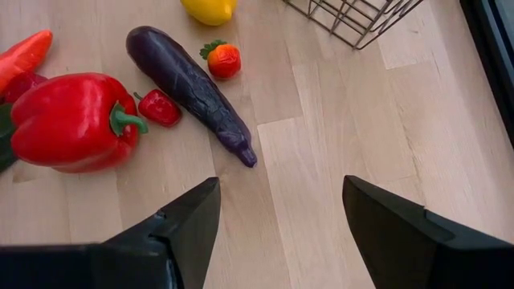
<question>Calculate the end-effector-frame translation, excluding approach, that aligns the gripper with the small strawberry at (223, 59).</question>
<answer>Roughly 4.1cm left and 4.5cm up.</answer>
<question>In this image, is the red pepper at (68, 120) less than 30cm from the tips of the fingers? Yes or no?</question>
<answer>yes</answer>
<question>In gripper-forward terms, how far away is the small strawberry at (223, 59) from the tips?</question>
<answer>15.7cm in the pointing direction.</answer>
<question>Determine the displacement, expressed in the gripper frame, that brings the fingertips to the purple eggplant at (188, 84).</question>
<answer>It's 7.1cm left, 2.5cm up and 13.6cm forward.</answer>
